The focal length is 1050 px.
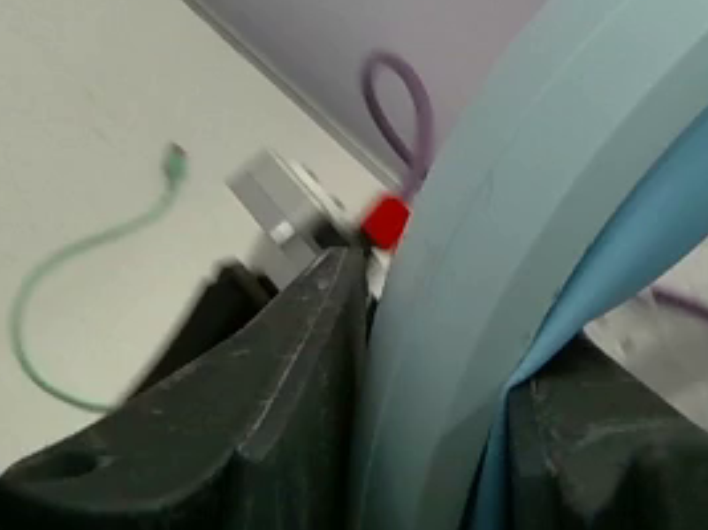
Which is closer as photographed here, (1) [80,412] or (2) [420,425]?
(2) [420,425]

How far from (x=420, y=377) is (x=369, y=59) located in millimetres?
868

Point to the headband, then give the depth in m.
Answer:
(701, 43), 0.091 m

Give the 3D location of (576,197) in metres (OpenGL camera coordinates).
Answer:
(0.021, 0.006, -0.094)

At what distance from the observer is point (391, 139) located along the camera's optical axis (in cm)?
96.7

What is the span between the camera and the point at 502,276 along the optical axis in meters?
0.096

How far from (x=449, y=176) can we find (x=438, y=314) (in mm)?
15

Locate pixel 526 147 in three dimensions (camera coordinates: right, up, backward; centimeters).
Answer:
(1.6, 1.1, -9.7)

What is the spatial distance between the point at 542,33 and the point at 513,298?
0.029 m

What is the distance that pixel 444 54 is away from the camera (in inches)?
35.78

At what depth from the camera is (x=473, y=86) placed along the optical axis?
0.910 meters

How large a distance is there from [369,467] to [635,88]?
47 mm

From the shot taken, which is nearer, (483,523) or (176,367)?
(483,523)

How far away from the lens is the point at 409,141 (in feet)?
3.167

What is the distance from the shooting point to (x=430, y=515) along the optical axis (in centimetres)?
10.3

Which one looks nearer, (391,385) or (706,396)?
(391,385)

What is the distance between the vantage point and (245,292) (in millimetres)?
438

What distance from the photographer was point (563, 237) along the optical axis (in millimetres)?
96
